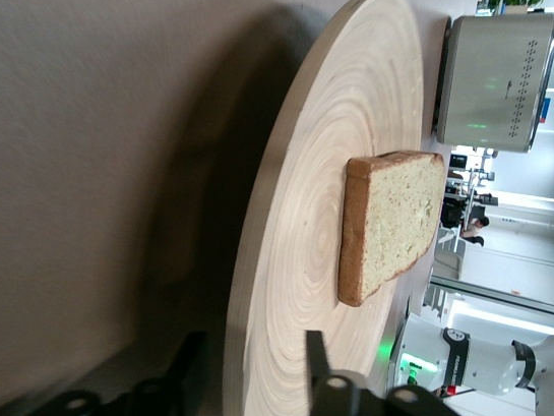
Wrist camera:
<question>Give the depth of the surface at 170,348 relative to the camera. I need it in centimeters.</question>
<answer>Approx. 16 cm.</answer>
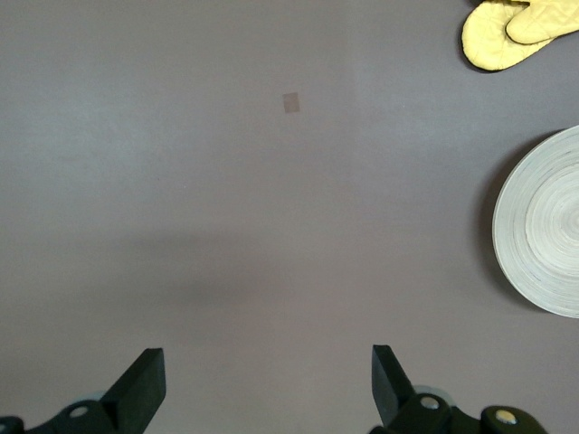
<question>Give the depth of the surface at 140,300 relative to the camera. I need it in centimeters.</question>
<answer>Approx. 62 cm.</answer>
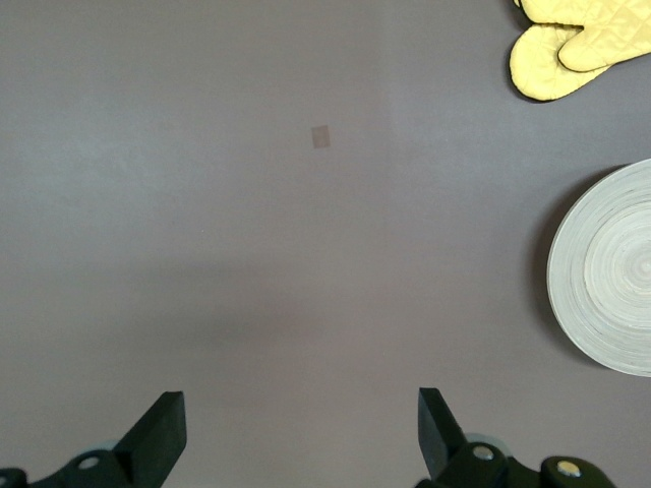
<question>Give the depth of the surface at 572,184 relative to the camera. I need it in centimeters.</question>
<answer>Approx. 54 cm.</answer>
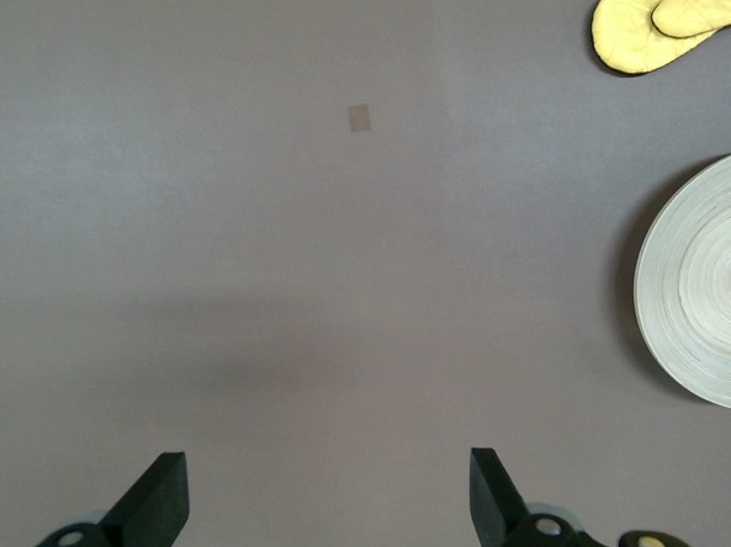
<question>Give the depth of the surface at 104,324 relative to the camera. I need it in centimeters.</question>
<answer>Approx. 60 cm.</answer>
